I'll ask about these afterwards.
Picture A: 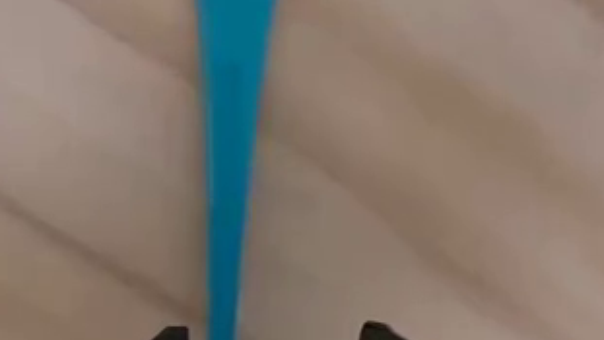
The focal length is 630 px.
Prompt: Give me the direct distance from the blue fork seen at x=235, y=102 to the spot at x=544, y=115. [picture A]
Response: 59 mm

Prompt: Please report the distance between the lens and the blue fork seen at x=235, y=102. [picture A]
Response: 118 mm

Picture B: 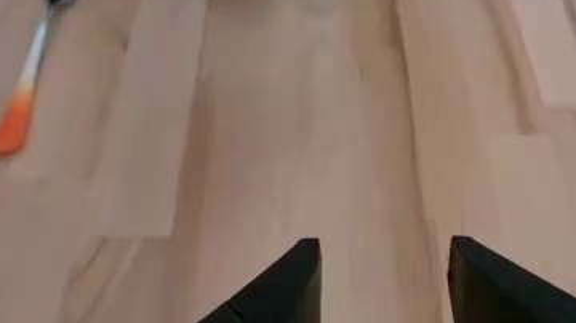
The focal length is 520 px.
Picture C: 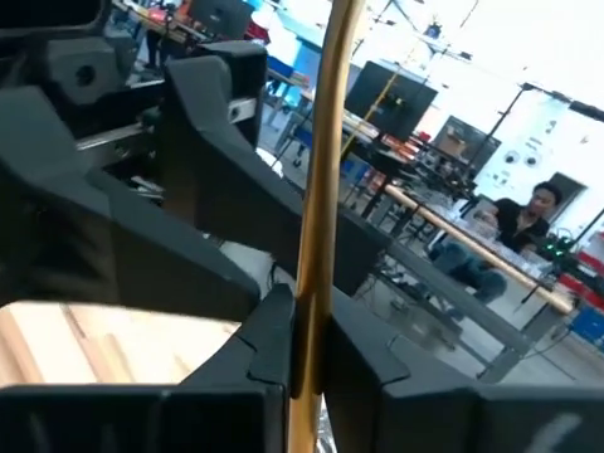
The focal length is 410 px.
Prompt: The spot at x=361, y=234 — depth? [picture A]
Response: 125 mm

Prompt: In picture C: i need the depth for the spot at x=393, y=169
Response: 3007 mm

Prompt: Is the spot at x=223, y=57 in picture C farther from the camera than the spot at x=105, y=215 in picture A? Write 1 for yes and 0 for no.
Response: 1

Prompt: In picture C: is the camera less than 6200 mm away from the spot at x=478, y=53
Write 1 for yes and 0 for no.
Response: 1

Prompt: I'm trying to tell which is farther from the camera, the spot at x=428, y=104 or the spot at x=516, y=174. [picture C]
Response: The spot at x=516, y=174

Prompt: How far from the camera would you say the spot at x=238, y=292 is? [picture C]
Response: 96 mm

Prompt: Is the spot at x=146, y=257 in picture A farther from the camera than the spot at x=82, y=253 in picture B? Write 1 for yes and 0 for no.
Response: 0

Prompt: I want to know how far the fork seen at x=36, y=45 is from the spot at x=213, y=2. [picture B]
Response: 116 mm

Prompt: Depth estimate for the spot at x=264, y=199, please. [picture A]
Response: 122 mm

